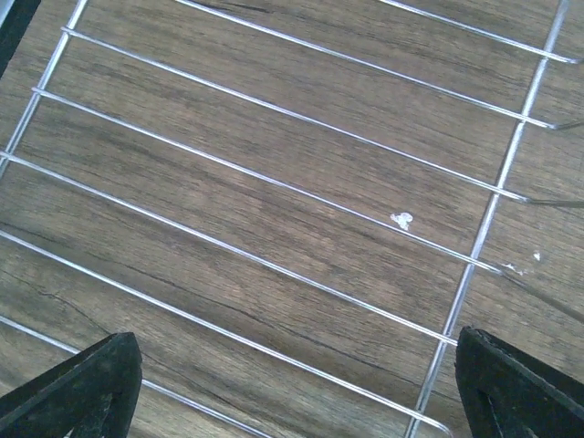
How far from the camera would you say the spot at 166,393 is?
Answer:
Approximately 161mm
Compute the depth of the spot at 502,356 in camera coordinates.
Answer:
Approximately 74mm
Let me know the depth of the spot at 286,311.
Answer:
Approximately 163mm
